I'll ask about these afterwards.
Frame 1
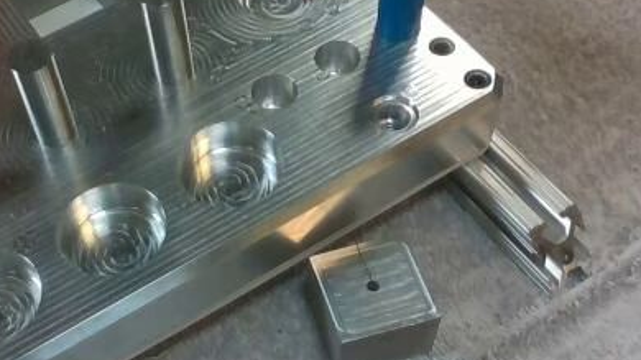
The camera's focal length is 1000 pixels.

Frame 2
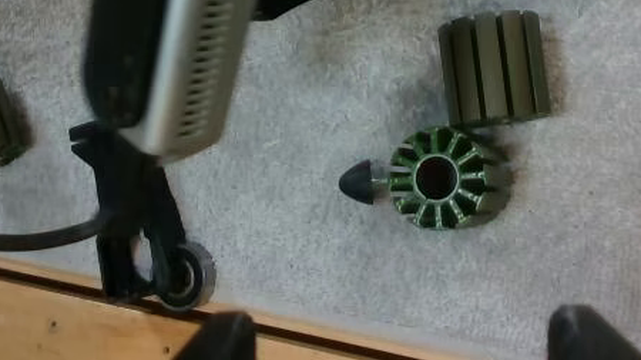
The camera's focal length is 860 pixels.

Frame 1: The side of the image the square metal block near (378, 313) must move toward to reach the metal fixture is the right.
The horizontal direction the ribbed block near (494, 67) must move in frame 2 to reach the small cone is left.
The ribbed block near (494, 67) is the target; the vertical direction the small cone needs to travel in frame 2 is up.
